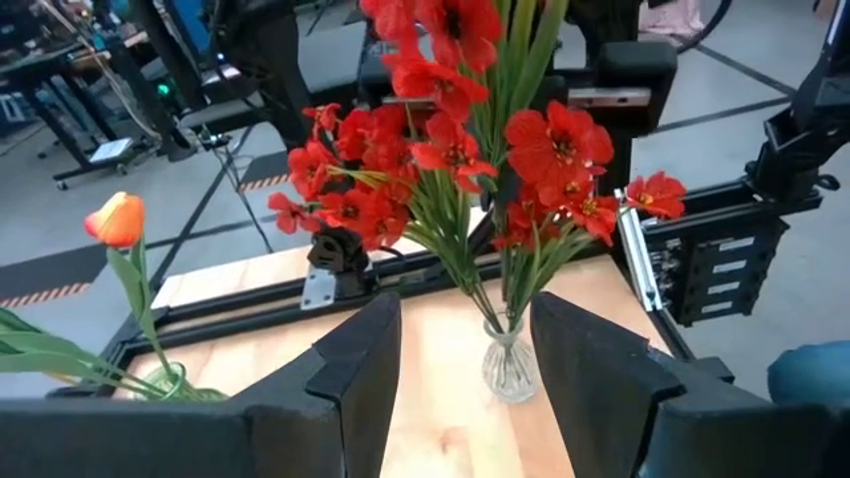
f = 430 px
the orange tulip near (116, 223) distance along gripper axis = 8 inches
the red bloom near (654, 197) distance along gripper axis = 6 inches
gripper lateral delta to the orange tulip near (116, 223) = left by 10 inches
the red bloom near (654, 197) lateral displacement = right by 5 inches
